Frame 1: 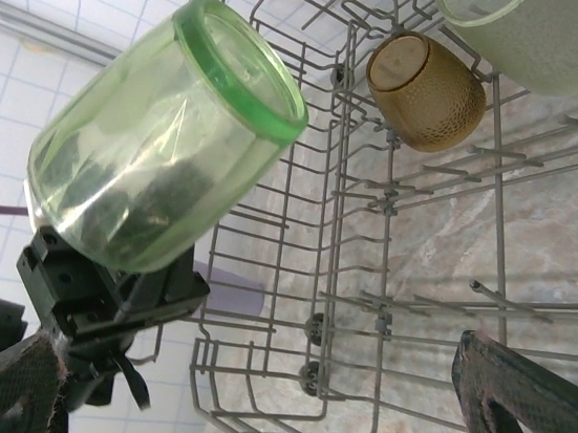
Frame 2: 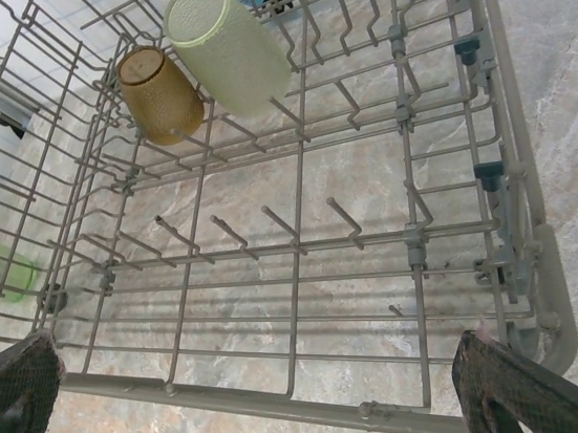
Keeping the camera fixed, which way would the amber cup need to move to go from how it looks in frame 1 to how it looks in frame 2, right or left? left
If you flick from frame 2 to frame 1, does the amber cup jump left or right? right
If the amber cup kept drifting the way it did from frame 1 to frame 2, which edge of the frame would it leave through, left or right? left
